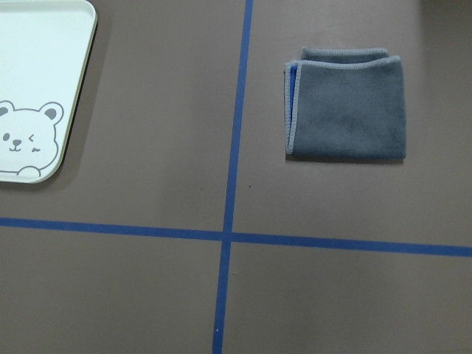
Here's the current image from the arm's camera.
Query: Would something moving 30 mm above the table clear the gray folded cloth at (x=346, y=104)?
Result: Yes
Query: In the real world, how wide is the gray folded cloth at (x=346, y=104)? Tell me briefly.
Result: My estimate is 128 mm.
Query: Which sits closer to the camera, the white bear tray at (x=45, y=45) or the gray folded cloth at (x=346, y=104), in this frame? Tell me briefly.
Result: The gray folded cloth is closest.
